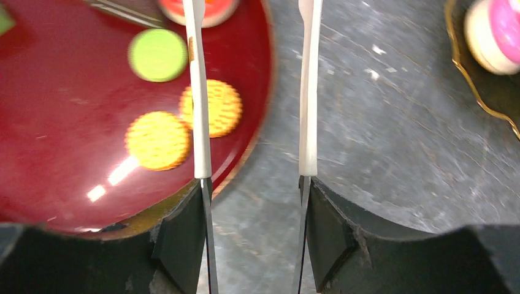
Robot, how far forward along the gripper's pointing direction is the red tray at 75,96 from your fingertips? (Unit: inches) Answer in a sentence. Counting only the direction the gripper points, the red tray at 75,96 is ahead of the jaw tips by 3.6 in.
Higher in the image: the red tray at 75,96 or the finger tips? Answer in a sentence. In the image, the red tray at 75,96 appears higher than the finger tips.
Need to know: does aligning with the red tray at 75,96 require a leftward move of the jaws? yes
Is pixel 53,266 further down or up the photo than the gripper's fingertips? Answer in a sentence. In the photo, pixel 53,266 appears further down.
